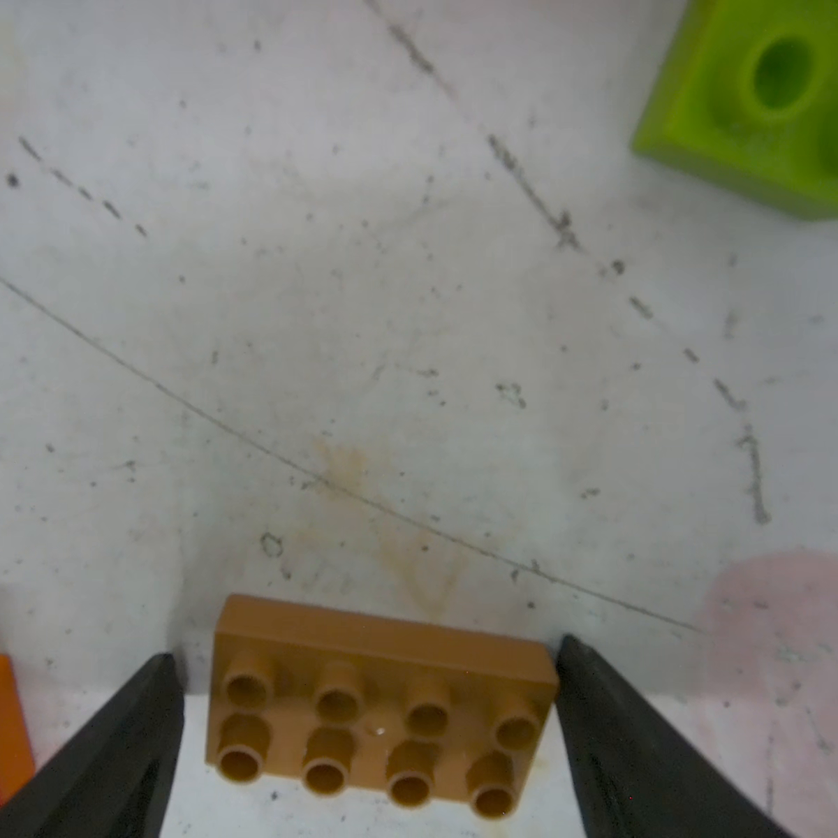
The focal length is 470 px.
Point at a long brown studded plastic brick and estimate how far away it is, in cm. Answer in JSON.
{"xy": [406, 708], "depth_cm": 8.7}
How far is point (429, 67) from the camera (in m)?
0.067
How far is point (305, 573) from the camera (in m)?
0.091
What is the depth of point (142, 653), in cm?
9.7
